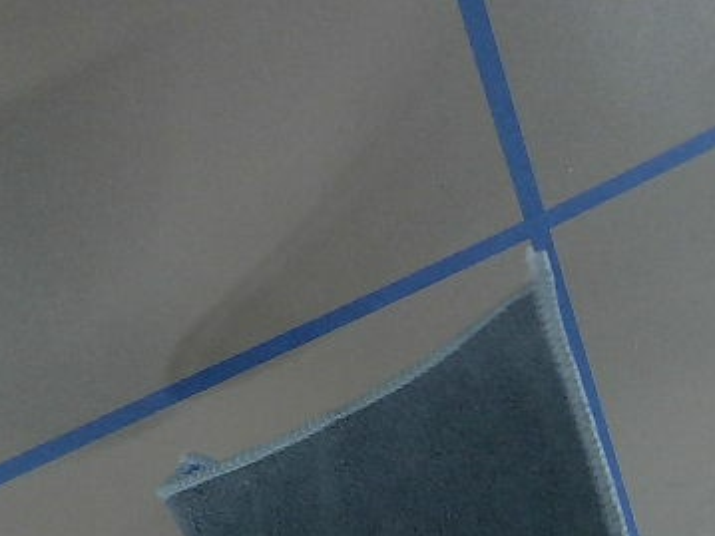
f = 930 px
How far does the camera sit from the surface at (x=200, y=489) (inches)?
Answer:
roughly 17 inches
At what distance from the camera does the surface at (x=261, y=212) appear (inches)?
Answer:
roughly 15 inches
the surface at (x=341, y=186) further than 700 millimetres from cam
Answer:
no
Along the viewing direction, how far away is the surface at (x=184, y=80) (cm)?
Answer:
roughly 35 centimetres
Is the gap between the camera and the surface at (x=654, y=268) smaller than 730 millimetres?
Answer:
yes
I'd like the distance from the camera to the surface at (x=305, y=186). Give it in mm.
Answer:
roughly 381 millimetres
